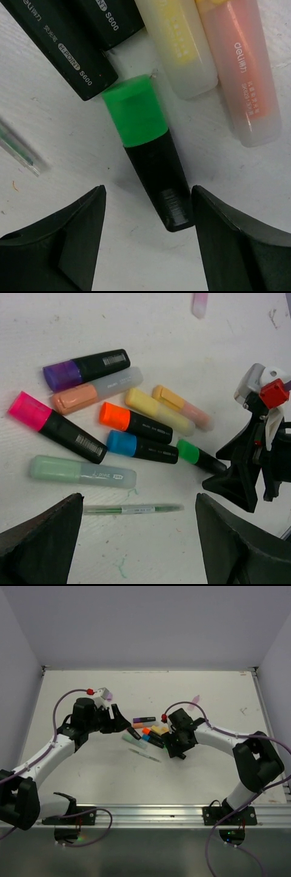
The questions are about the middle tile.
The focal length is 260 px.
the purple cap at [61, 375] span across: 1.4 inches
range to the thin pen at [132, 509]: 12.2 inches
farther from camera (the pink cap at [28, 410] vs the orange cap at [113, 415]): The orange cap
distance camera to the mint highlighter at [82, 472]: 10.5 inches
